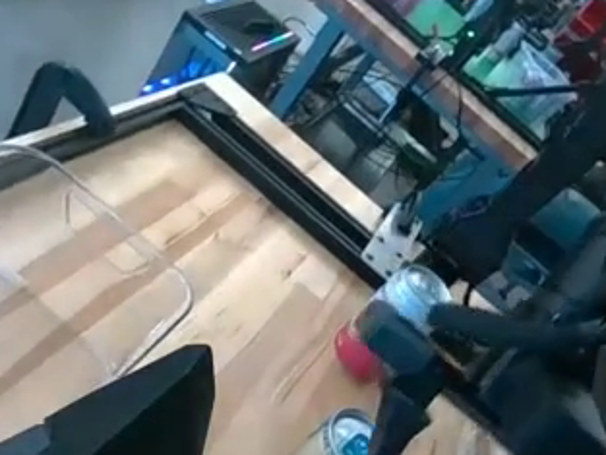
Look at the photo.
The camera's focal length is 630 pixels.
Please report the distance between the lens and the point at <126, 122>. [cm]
69.7 cm
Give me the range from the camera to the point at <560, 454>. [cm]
25.3 cm
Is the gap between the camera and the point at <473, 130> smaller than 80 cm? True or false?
False
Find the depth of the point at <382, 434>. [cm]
31.3 cm
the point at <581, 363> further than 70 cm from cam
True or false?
False
